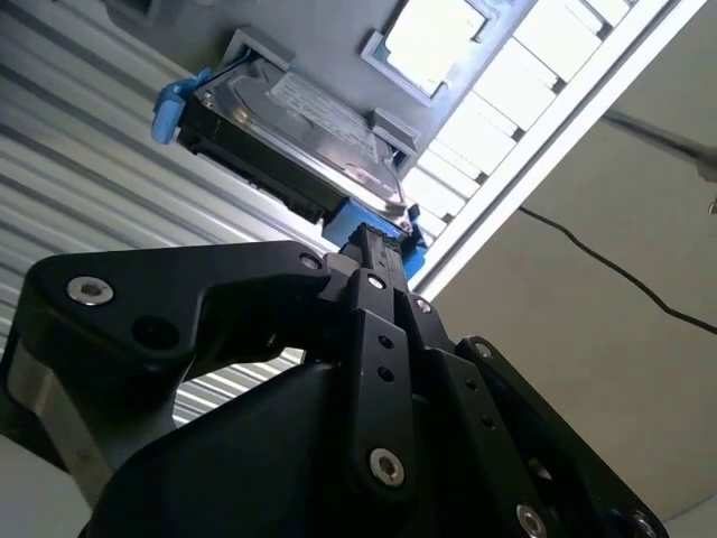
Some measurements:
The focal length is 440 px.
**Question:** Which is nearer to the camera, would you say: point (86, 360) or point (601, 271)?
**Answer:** point (86, 360)

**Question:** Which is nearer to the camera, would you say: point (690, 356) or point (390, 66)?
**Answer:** point (390, 66)

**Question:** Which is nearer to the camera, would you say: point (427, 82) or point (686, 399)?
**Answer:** point (427, 82)

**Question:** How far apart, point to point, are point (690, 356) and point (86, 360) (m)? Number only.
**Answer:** 1.92

